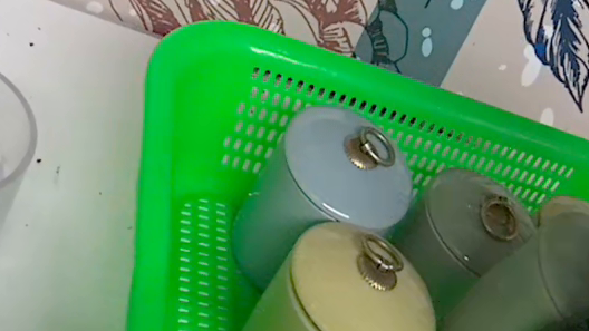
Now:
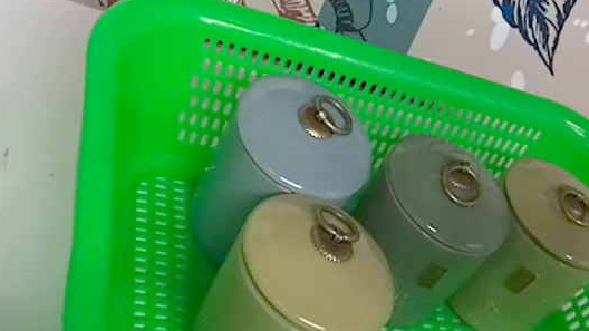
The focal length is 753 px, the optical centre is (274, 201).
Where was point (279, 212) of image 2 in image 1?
[325, 239]
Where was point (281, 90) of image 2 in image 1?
[327, 121]
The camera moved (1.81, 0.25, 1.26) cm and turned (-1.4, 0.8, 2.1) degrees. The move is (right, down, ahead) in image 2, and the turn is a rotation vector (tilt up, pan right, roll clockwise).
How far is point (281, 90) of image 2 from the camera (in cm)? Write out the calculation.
Match in image 1: (327, 121)
Lens distortion: small, but non-square pixels can throw off triangulation
Depth ≈ 39.4 cm
